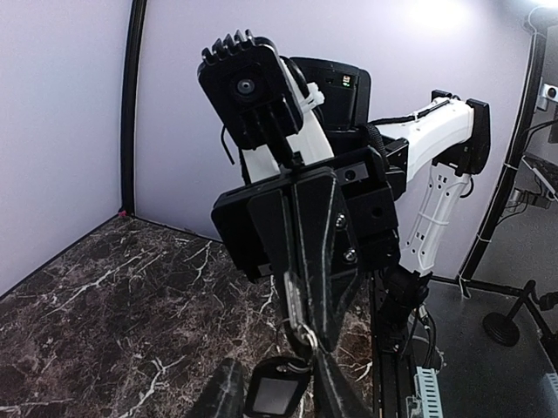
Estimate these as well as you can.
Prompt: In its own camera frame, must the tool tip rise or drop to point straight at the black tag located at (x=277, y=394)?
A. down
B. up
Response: A.

